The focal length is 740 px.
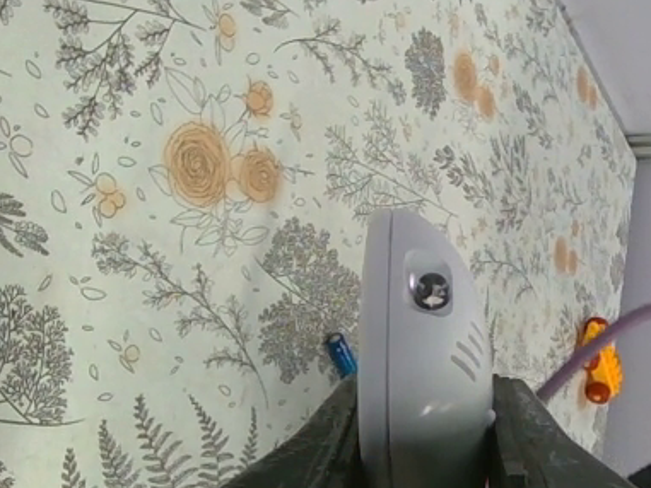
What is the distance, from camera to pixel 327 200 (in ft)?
1.44

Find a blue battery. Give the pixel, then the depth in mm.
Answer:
[339, 355], 436 mm

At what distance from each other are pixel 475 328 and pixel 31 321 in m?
0.23

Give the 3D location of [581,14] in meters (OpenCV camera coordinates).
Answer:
(0.283, -0.255, 0.795)

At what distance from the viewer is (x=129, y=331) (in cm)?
32.9

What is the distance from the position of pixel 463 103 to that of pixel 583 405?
1.414 ft

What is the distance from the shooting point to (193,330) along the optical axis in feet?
1.17

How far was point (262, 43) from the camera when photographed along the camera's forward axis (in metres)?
0.40

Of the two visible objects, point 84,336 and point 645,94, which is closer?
point 84,336

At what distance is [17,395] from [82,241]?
64 mm

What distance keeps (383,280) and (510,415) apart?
30mm

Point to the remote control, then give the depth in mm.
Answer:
[416,309], 110 mm

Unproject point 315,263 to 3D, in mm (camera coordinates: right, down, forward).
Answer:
(-4, 12, 429)

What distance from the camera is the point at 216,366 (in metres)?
0.37

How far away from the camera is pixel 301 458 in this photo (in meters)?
0.10

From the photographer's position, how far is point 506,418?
0.370ft

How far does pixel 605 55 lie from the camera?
852 millimetres

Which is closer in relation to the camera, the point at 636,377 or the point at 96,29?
the point at 96,29

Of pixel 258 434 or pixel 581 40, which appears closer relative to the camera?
pixel 258 434
